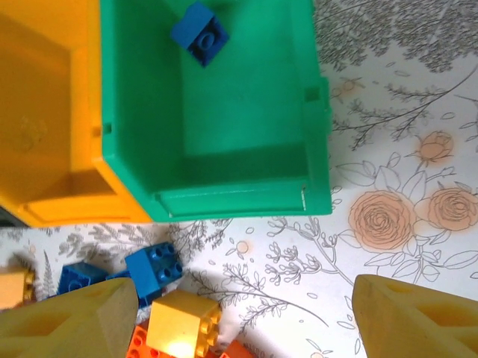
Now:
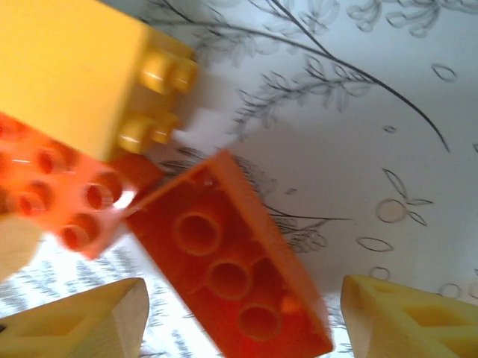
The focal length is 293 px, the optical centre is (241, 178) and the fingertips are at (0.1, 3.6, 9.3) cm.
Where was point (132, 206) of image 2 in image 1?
out of view
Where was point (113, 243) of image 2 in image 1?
out of view
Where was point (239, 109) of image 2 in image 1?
[241, 322]
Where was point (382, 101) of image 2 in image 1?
[294, 310]
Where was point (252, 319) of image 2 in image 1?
out of view
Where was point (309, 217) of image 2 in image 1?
out of view
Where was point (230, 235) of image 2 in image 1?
out of view
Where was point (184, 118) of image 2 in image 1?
[220, 329]
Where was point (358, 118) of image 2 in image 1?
[287, 318]
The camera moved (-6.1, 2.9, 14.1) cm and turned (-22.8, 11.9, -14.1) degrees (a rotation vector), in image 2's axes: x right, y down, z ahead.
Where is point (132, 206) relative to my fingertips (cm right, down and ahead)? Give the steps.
Match in image 1: out of view, so can't triangulate
Depth by eye ≈ 8.4 cm
Right of the camera = (x − centre x) × depth ÷ focal length = (132 − 241) × 8.4 ÷ 293 = -3.1 cm
Down from the camera = (y − centre y) × depth ÷ focal length = (206 − 178) × 8.4 ÷ 293 = 0.8 cm
From the fingertips = (right, down, depth) − fingertips = (-3.1, 0.8, 8.4) − (0.1, 3.6, 9.3) = (-3.2, -2.8, -0.9) cm
Would the fingertips close on that exact spot? no
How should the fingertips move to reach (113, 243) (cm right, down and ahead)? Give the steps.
Match in image 1: out of view, so can't triangulate
Depth by eye ≈ 9.8 cm
Right of the camera = (x − centre x) × depth ÷ focal length = (113 − 241) × 9.8 ÷ 293 = -4.3 cm
Down from the camera = (y − centre y) × depth ÷ focal length = (243 − 178) × 9.8 ÷ 293 = 2.2 cm
From the fingertips = (right, down, depth) − fingertips = (-4.3, 2.2, 9.8) − (0.1, 3.6, 9.3) = (-4.4, -1.4, 0.5) cm
Would the fingertips close on that exact spot? maybe
